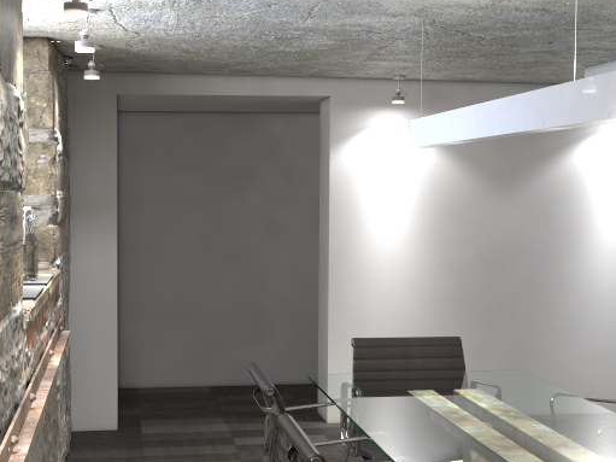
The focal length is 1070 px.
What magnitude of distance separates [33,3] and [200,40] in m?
1.11

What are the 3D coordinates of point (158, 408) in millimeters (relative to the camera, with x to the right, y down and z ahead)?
(-994, 1179, 7100)

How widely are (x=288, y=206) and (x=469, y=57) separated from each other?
2.68m

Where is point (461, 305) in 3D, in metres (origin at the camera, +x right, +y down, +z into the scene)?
(0.98, 0.48, 6.79)

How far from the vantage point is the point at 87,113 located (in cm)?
635

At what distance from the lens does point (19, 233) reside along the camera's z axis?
3.24 m

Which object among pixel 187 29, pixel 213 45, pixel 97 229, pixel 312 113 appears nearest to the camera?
pixel 187 29

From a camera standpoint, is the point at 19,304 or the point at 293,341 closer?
the point at 19,304

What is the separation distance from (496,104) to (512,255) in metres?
3.62

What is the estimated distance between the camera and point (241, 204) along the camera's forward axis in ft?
25.9

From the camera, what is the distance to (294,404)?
285 inches

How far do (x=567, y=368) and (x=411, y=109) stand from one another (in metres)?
1.97

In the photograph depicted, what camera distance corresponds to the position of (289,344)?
26.2 feet

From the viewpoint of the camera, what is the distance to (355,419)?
3.47 metres

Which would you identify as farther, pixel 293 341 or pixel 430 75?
pixel 293 341

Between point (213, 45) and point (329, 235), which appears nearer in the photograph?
point (213, 45)

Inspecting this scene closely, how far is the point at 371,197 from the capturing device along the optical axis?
666 centimetres

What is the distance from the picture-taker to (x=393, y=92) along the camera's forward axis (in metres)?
6.67

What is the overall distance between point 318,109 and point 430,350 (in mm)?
3466

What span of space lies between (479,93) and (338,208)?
1159mm

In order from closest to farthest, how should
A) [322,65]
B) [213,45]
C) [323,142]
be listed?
[213,45], [322,65], [323,142]

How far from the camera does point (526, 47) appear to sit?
517 cm

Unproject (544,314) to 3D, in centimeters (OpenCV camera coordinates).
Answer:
(153, 54, 689)
